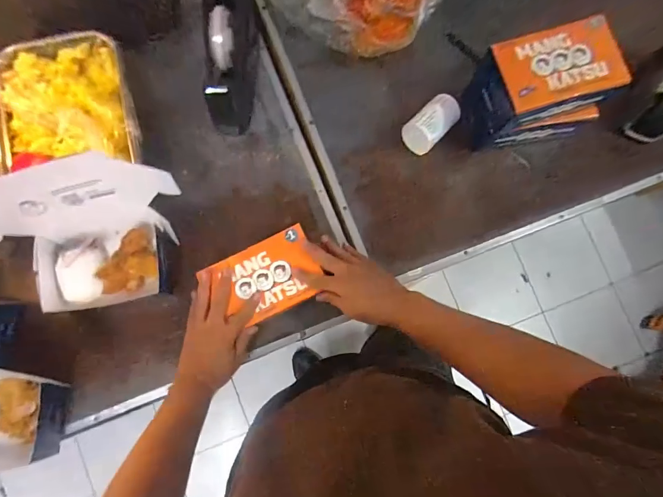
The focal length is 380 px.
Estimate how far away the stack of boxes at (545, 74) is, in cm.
56.9
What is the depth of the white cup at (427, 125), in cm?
62.5
